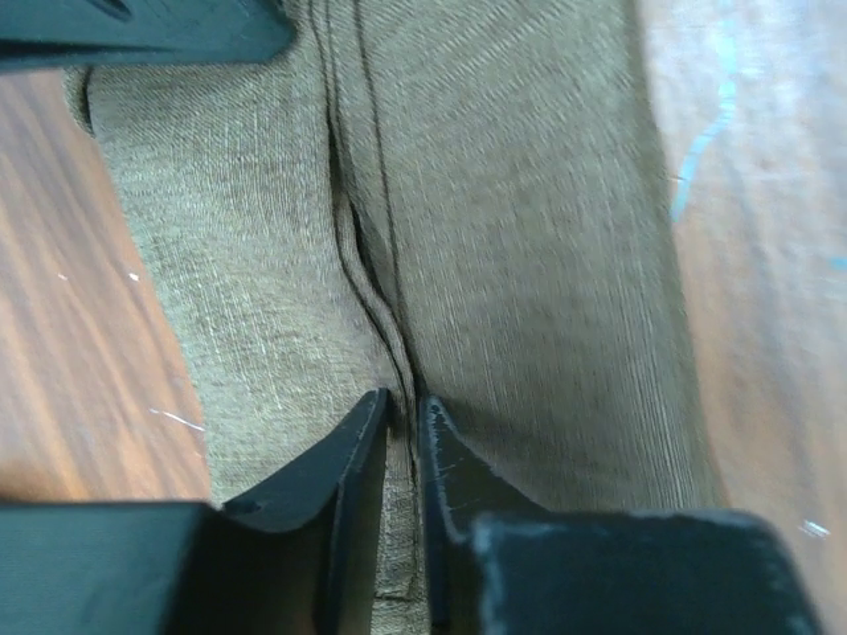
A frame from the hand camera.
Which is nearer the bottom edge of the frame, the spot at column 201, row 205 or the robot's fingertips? The robot's fingertips
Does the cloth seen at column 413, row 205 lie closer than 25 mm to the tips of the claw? No
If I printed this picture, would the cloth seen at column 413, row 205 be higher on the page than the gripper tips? Yes
